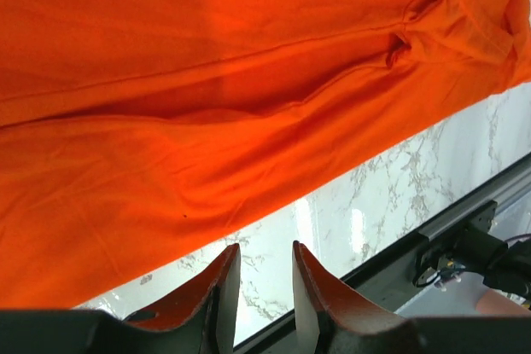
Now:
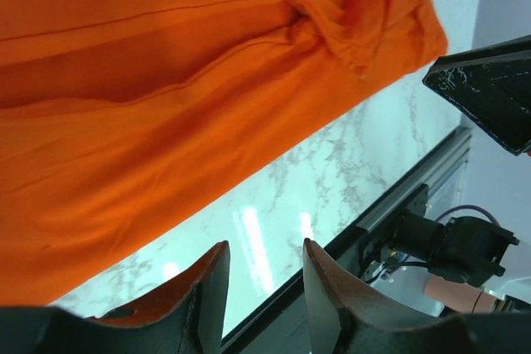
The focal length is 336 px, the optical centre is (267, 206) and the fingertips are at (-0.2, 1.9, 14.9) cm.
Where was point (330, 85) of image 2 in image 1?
[417, 103]
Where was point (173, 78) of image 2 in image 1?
[294, 97]
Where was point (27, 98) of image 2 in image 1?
[193, 108]
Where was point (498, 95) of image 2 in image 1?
out of view
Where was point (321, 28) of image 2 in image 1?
[417, 54]
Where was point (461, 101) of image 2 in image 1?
out of view
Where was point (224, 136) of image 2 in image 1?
[321, 143]
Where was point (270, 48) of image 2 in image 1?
[371, 71]
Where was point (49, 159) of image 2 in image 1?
[200, 152]
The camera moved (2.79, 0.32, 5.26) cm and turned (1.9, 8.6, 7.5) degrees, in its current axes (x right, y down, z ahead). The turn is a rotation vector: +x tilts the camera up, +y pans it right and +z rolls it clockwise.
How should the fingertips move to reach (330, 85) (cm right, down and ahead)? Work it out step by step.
Match in image 1: (417, 103)
Lens distortion: small
Corrected for the turn = (417, 103) rotated by (-1.9, -8.6, -7.5) degrees = (346, 105)
Shift in y = 105 - 85 = 20 px
Pixels from centre = 105 - 206 = -101 px
Depth = (focal length * move down - pixels from centre * move ahead) / shift = (336 * 0.32 - (-101) * 5.26) / 20 = (107.52 - (-531.26)) / 20 = 638.78 / 20 = 31.9 cm
Right of the camera = (x - centre x) * depth / focal length = (330 - 267) * 31.9 / 336 = 6.0 cm
Down from the camera = (y - centre y) * depth / focal length = (85 - 206) * 31.9 / 336 = -11.5 cm
From the fingertips = (right, down, depth) - fingertips = (6.0, -11.5, 31.9) - (-0.2, 1.9, 14.9) = (6.2, -13.4, 17.0) cm
Between the fingers? no
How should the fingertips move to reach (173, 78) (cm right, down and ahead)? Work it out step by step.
Match in image 1: (294, 97)
Lens distortion: small
Corrected for the turn = (294, 97) rotated by (-1.9, -8.6, -7.5) degrees = (230, 110)
Shift in x = 230 - 173 = 57 px
Pixels from centre = 230 - 267 = -37 px
Depth = (focal length * move right - pixels from centre * move ahead) / shift = (336 * 2.79 - (-37) * 5.26) / 57 = (937.44 - (-194.62)) / 57 = 1132.06 / 57 = 19.9 cm
Right of the camera = (x - centre x) * depth / focal length = (173 - 267) * 19.9 / 336 = -5.6 cm
Down from the camera = (y - centre y) * depth / focal length = (78 - 206) * 19.9 / 336 = -7.6 cm
From the fingertips = (right, down, depth) - fingertips = (-5.6, -7.6, 19.9) - (-0.2, 1.9, 14.9) = (-5.4, -9.5, 5.0) cm
Between the fingers? no
